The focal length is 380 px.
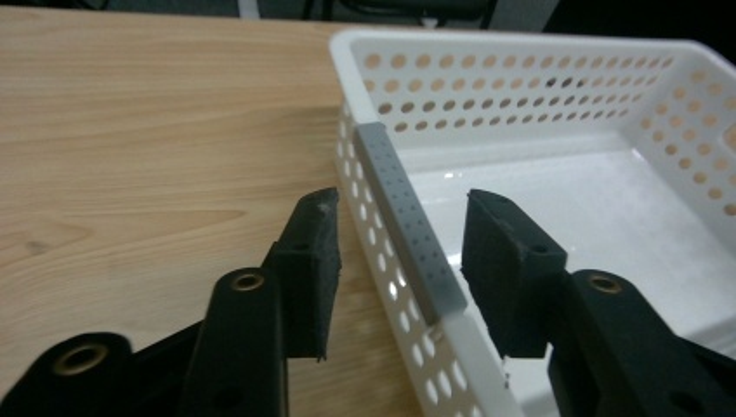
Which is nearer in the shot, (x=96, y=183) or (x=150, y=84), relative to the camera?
(x=96, y=183)

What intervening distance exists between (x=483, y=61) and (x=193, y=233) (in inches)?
7.53

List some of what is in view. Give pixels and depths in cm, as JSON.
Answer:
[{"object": "grey perforated strip", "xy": [408, 221], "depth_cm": 11.2}]

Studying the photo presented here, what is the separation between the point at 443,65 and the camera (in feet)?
0.713

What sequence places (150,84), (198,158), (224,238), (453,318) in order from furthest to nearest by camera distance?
(150,84), (198,158), (224,238), (453,318)

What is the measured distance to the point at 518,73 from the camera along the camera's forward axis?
0.790ft

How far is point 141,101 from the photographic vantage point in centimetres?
24.0

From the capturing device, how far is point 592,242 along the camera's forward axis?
0.251 meters

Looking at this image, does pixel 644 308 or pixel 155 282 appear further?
pixel 155 282

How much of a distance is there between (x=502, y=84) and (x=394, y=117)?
75mm

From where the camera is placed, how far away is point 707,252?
0.891 feet

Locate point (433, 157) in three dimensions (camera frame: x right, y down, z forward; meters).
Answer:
(0.045, -0.036, 0.263)

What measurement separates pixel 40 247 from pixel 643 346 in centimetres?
22.7

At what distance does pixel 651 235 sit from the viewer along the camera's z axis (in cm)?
26.9

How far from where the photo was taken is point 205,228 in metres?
0.198

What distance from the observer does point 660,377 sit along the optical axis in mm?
50

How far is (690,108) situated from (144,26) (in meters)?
0.419

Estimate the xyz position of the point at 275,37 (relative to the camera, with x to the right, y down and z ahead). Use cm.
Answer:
(-7.8, -14.3, 31.4)
